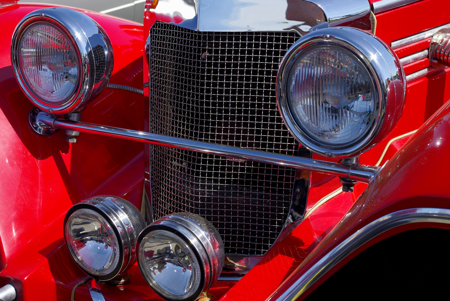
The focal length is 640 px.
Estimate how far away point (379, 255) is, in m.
1.051
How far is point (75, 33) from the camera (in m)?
1.285
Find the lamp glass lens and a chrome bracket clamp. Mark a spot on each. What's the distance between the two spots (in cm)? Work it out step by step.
Lamp glass lens: pixel (331, 96), depth ≈ 108.0 cm
Chrome bracket clamp: pixel (39, 122), depth ≈ 141.1 cm
Gap across the image ≈ 58.6 cm
Depth gap = 141.1 - 108.0 = 33.1 cm
Total distance = sqrt(gap across the image^2 + depth gap^2) = sqrt(58.6^2 + 33.1^2) = 67.3 cm
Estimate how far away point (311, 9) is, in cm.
125.0
